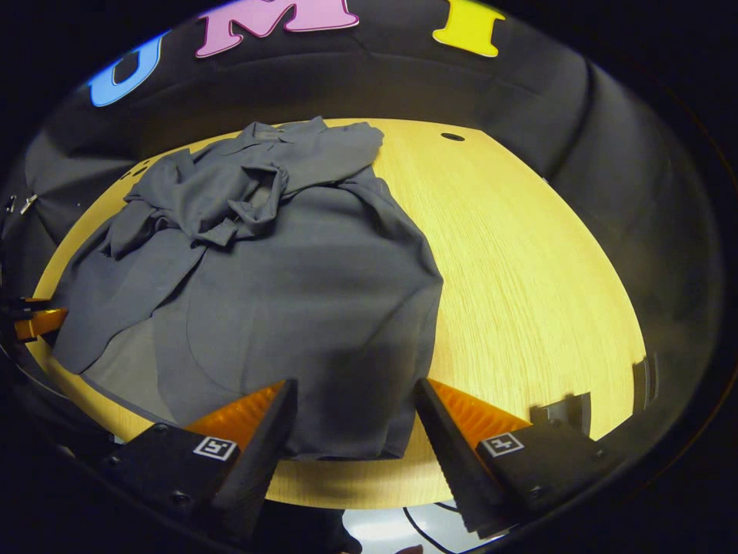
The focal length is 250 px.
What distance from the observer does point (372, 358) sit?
15.2 centimetres

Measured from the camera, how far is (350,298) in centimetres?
18.3

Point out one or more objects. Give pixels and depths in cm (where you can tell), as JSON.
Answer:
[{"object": "cable", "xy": [414, 520]}, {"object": "garment", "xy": [290, 285], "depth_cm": 18.8}]

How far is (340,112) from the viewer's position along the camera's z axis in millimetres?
518

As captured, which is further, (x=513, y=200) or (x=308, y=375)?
(x=513, y=200)

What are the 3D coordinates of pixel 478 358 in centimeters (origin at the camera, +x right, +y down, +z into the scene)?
(8.1, 6.7, 15.9)

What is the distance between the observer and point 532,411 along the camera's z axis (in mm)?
128

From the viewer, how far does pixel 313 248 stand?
0.673 feet

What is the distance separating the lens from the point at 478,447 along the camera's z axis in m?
0.063

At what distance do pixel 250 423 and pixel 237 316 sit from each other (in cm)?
11.0

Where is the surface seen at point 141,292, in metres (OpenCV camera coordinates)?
(-0.231, 0.016, 0.173)

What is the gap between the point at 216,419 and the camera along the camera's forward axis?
0.078m

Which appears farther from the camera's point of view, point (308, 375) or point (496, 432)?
point (308, 375)

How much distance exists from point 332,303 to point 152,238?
262 mm

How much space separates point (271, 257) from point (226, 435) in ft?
0.542

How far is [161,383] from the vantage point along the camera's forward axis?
12.3 cm

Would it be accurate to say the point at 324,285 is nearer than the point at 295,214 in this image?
Yes

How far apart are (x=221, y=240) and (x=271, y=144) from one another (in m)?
0.340
